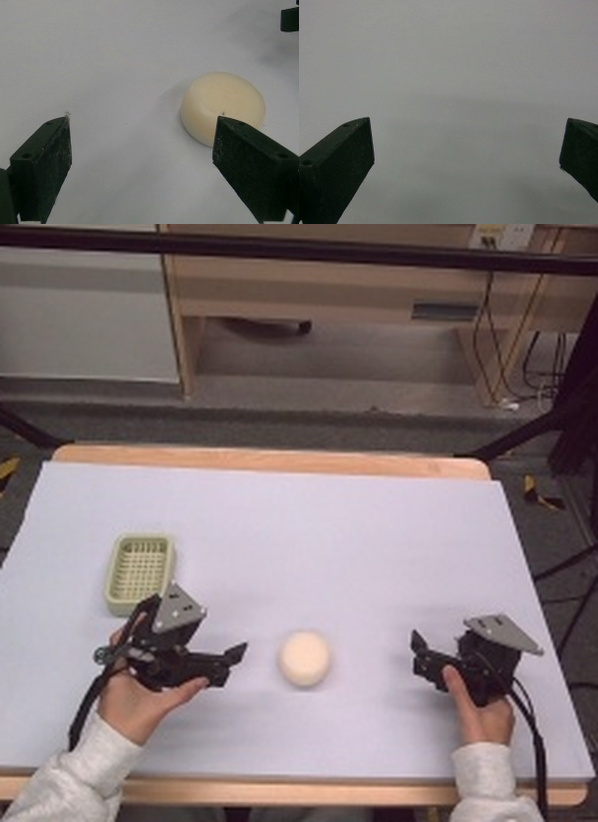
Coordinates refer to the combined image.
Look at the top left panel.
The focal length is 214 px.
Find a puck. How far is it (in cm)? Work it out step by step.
Location: (222, 106)
Endpoints: (181, 120), (259, 91)
Span in the image = sqrt((259 - 181)^2 + (120 - 91)^2) = 83 px
Physical span: about 7.0 cm
Depth = focal length * physical span / span in the image = 214 * 7.0 / 83 = 18.0 cm
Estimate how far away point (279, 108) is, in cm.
21.3
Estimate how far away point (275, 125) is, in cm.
20.2
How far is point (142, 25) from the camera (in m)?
0.291
